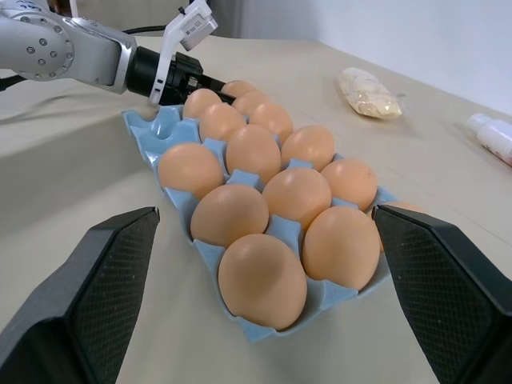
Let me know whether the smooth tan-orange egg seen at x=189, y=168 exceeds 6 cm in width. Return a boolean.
false
